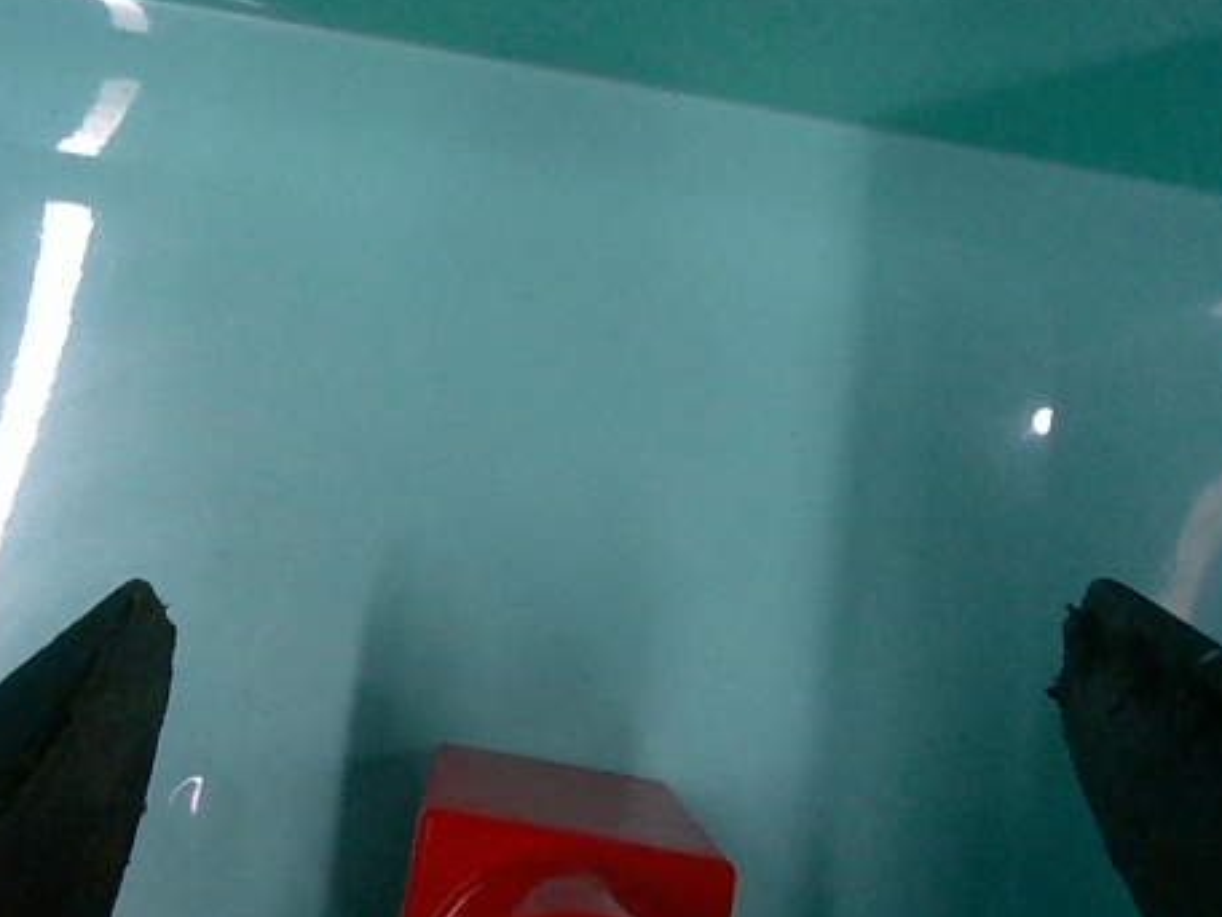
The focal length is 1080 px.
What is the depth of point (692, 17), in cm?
13.4
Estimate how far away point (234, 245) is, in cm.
14.8
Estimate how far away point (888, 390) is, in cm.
14.7
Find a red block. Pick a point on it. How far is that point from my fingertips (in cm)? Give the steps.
Where the fingertips would meet: pixel (601, 595), depth ≈ 10.1 cm
Red block: pixel (564, 862), depth ≈ 10.0 cm
Ahead = object depth − fingertip depth = 10.0 − 10.1 = -0.1 cm
Right of the fingertips ≈ -0.4 cm
Down from the fingertips ≈ 2.4 cm
Distance = √(ahead² + right² + down²) = √((-0.1)² + (-0.4)² + 2.4²) = 2.4 cm
